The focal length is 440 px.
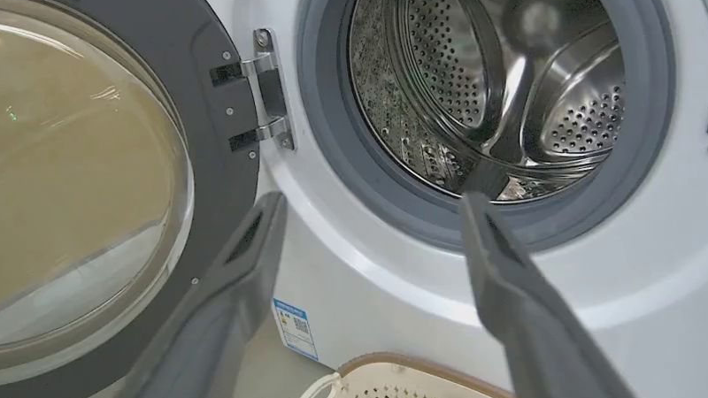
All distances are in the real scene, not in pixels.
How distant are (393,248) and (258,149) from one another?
0.628ft

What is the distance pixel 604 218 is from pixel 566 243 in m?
0.04

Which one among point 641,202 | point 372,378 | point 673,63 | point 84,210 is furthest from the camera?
point 372,378

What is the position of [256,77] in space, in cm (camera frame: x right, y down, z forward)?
(-10.6, -13.1, 46.4)

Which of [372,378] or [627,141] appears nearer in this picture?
[627,141]

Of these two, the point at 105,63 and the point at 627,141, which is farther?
the point at 105,63

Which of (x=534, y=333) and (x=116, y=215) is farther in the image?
(x=116, y=215)

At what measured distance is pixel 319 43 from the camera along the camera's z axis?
431mm

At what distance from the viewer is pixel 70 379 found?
414 millimetres

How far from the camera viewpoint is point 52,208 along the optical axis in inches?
14.34

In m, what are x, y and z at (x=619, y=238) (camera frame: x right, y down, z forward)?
(0.219, 0.033, 0.349)

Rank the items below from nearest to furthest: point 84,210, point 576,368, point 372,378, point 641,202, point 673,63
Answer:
1. point 576,368
2. point 673,63
3. point 641,202
4. point 84,210
5. point 372,378

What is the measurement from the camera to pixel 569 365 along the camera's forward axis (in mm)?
66

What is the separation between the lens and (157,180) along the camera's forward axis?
0.42 metres

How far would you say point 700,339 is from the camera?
0.33 metres

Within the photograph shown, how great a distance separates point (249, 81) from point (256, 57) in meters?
0.03

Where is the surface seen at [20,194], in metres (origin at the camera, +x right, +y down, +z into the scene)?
(-0.268, -0.004, 0.347)

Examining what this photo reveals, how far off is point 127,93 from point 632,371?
51.1cm

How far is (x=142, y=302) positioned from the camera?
17.13 inches

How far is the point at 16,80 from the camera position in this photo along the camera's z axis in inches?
12.66

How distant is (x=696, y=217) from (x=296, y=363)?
0.63m

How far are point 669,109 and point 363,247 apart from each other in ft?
1.13

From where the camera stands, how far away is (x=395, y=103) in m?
0.76
